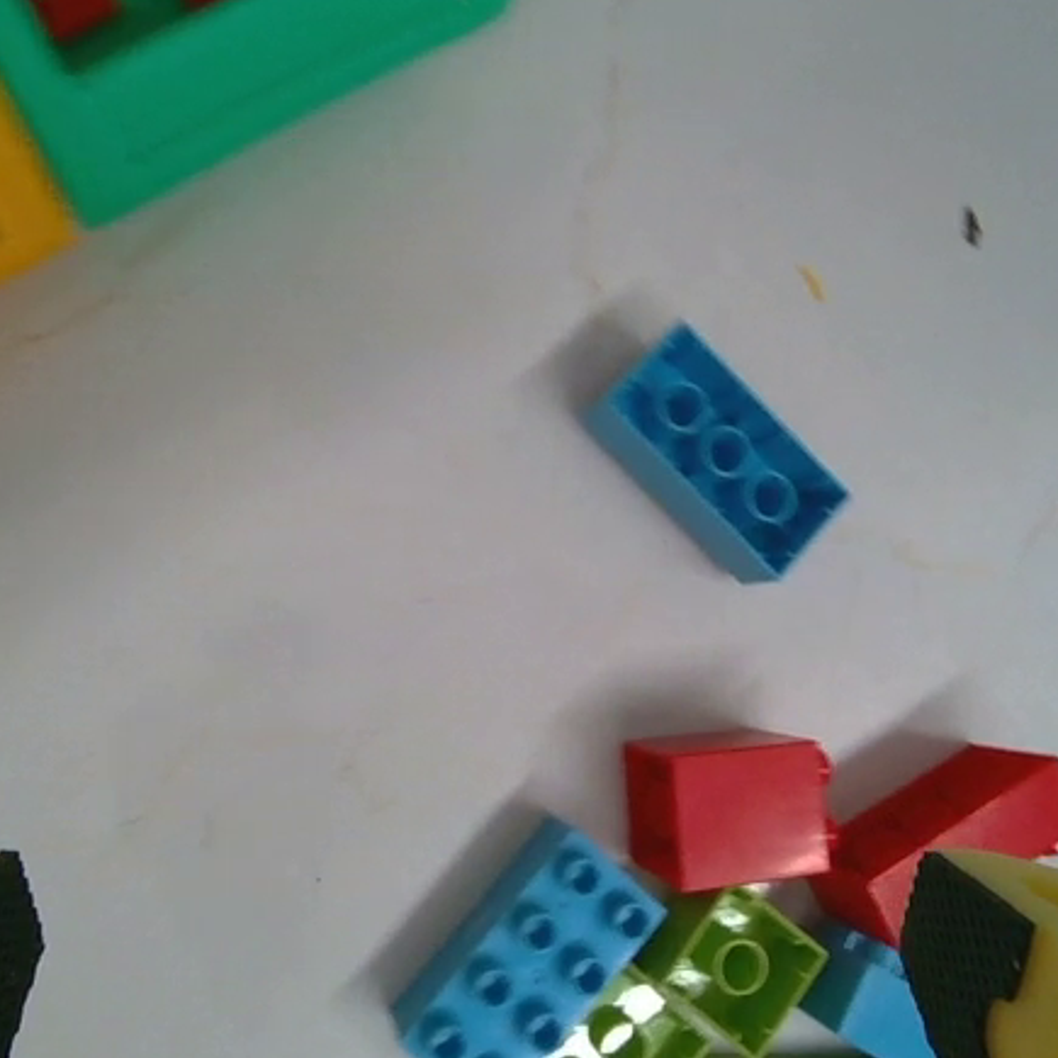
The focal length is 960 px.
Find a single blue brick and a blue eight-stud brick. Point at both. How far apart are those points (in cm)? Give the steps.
Single blue brick: pixel (716, 451), depth ≈ 24.9 cm
Blue eight-stud brick: pixel (533, 966), depth ≈ 22.2 cm
Gap across the image ≈ 13.3 cm
Depth gap = 24.9 - 22.2 = 2.7 cm
Straight-line distance = sqrt(gap across the image^2 + depth gap^2) = sqrt(13.3^2 + 2.7^2) = 13.6 cm
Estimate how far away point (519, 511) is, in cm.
25.2
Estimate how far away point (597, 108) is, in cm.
26.8
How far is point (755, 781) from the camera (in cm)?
22.4
